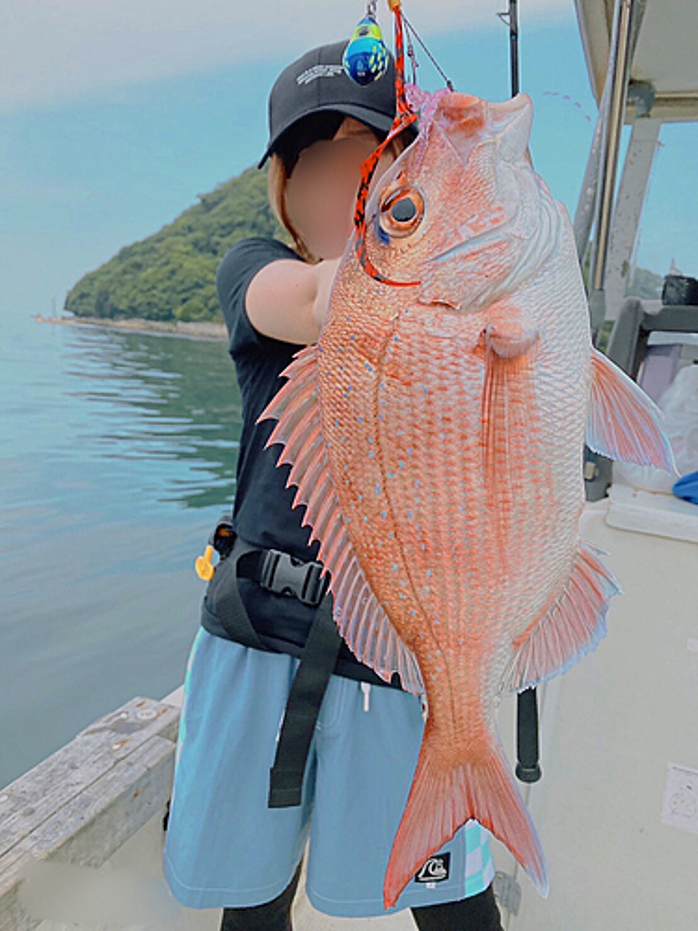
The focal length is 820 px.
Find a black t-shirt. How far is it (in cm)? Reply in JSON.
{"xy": [261, 464], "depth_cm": 114.9}
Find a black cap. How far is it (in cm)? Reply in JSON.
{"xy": [328, 94], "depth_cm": 102.0}
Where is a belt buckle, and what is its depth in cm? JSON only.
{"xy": [291, 576], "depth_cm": 108.9}
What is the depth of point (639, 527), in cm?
133.1
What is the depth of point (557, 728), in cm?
138.7
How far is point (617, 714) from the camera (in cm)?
135.0
